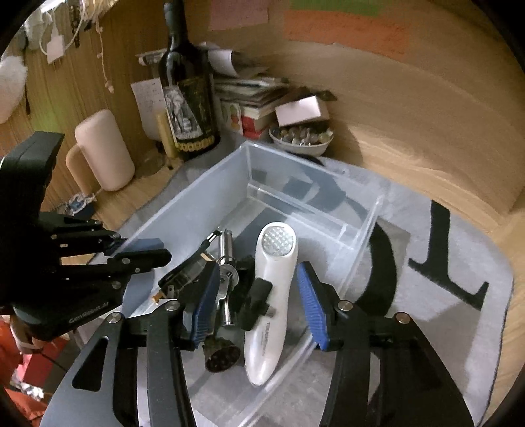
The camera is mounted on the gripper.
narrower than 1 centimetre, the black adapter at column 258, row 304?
No.
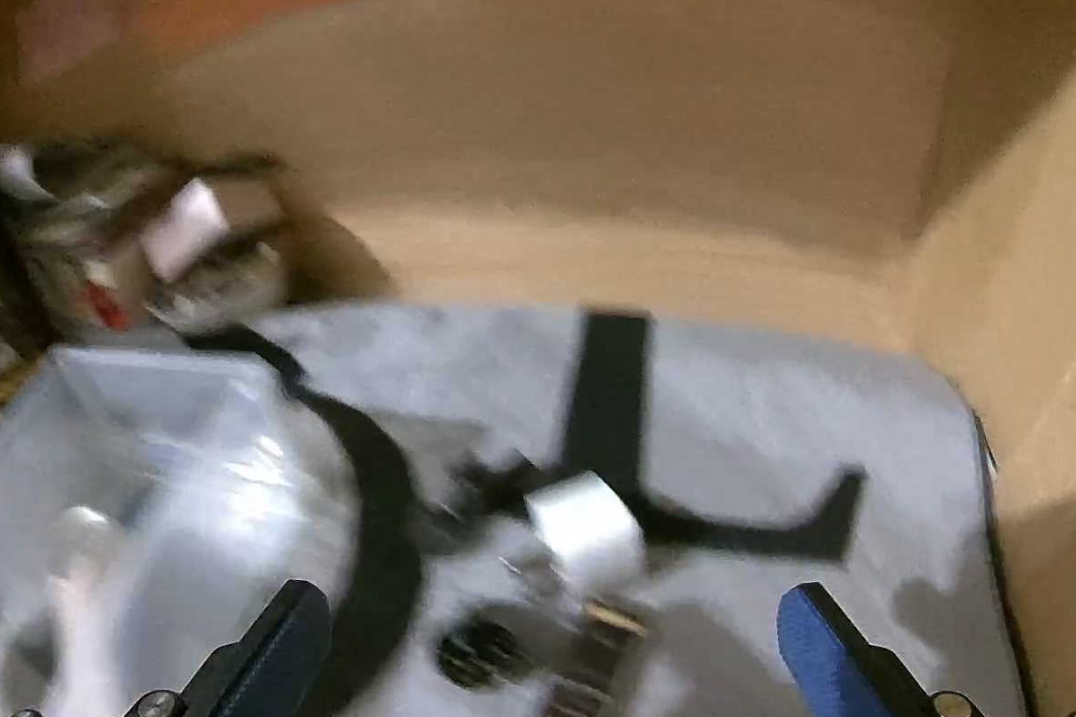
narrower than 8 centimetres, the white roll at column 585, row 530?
Yes.
